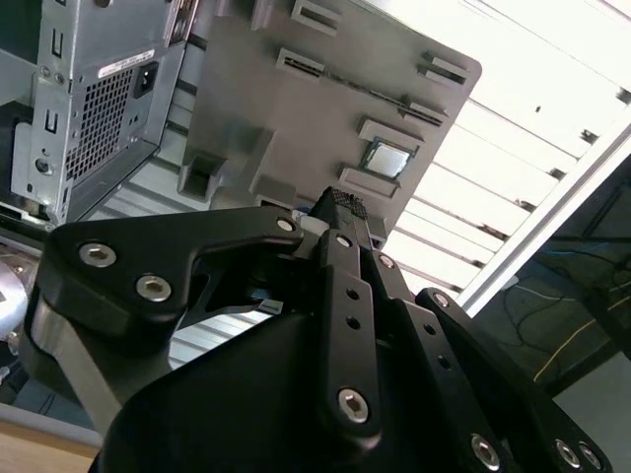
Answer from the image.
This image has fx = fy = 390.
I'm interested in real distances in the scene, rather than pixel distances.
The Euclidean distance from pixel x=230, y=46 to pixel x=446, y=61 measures 17.6 centimetres.
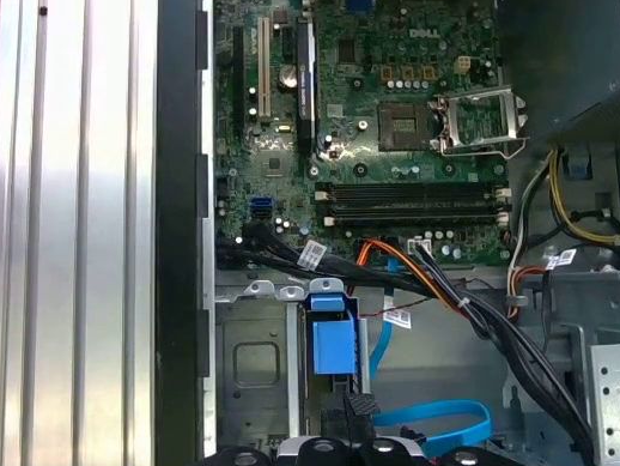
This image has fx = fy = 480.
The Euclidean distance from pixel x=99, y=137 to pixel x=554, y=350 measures 39.7 centimetres.
